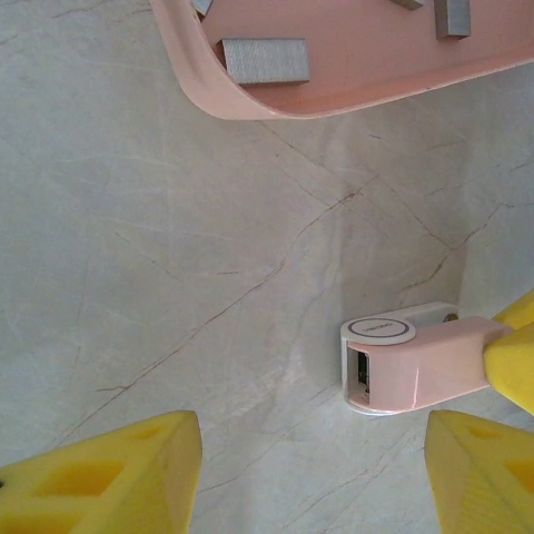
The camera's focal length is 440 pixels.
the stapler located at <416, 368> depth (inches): 5.5
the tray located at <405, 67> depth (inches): 6.2
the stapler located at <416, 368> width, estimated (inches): 2.1
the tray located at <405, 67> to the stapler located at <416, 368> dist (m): 0.107
